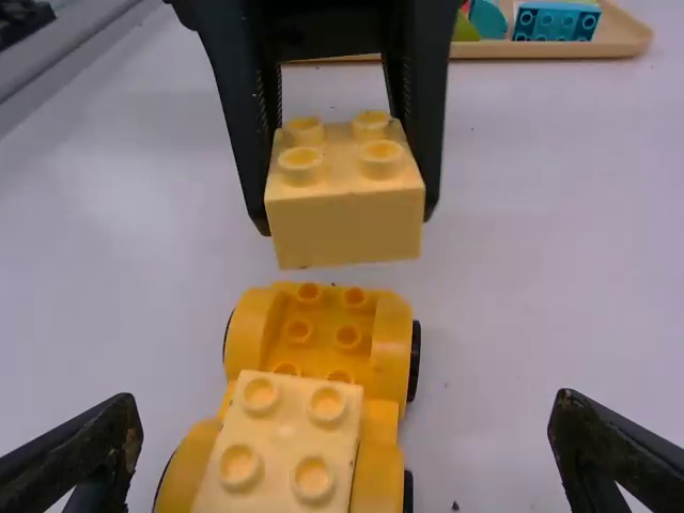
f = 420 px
Question: Along the camera axes (x right, y forward, z up), how far is the black wheel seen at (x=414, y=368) from the camera in each direction? Give signed values in centimeters.
Answer: [2.2, 12.8, -3.3]

